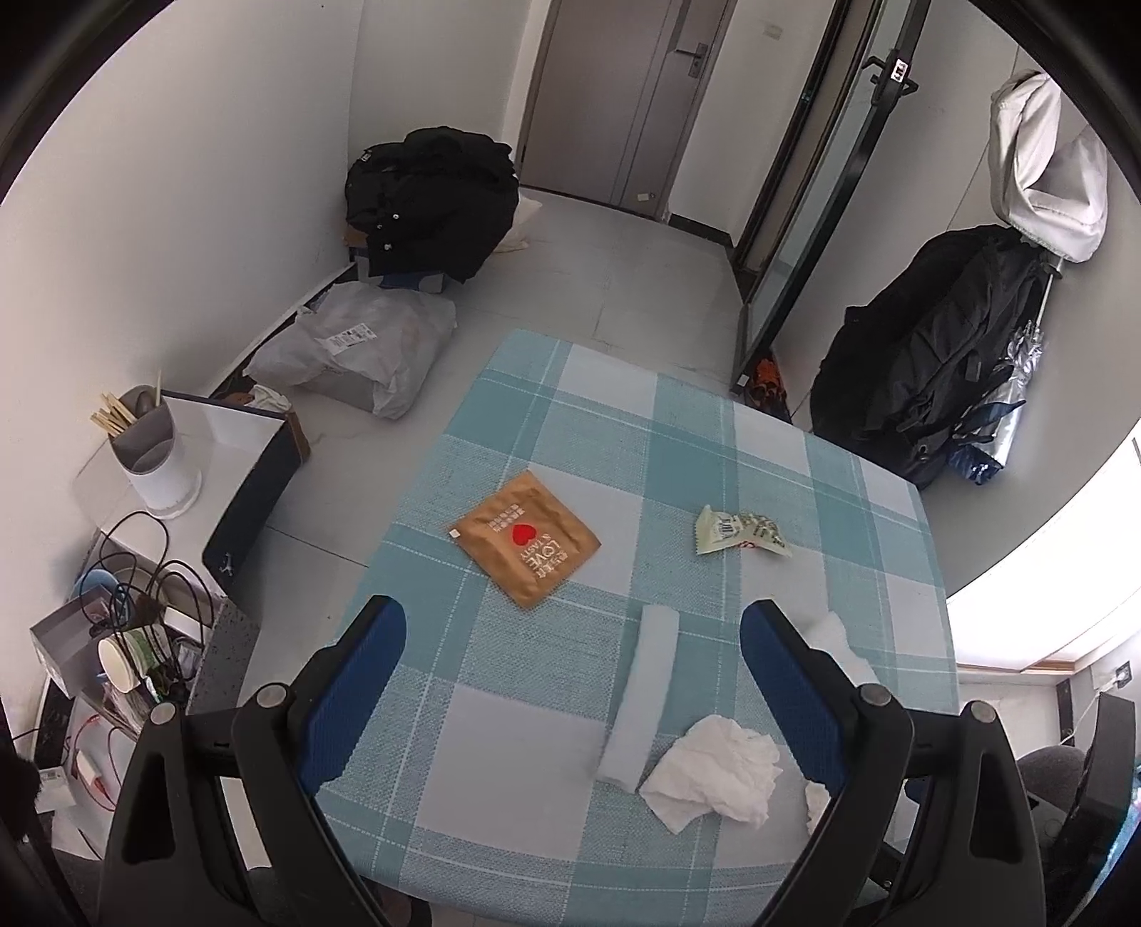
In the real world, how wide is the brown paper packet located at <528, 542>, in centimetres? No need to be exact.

6

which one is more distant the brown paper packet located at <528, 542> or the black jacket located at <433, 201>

black jacket

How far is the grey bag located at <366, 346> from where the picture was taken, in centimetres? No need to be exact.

76

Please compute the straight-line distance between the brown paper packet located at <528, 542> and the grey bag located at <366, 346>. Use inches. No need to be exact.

28

